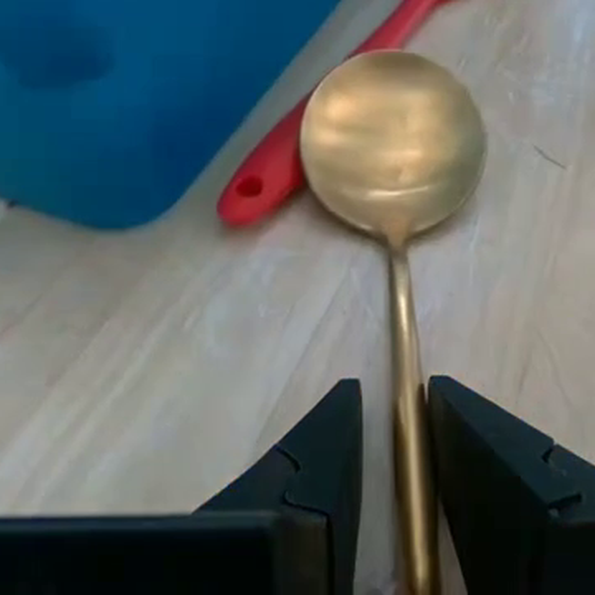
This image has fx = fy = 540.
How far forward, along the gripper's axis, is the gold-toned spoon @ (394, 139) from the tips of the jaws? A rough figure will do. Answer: about 2 inches
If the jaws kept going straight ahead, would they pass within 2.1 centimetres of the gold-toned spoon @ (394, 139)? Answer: no
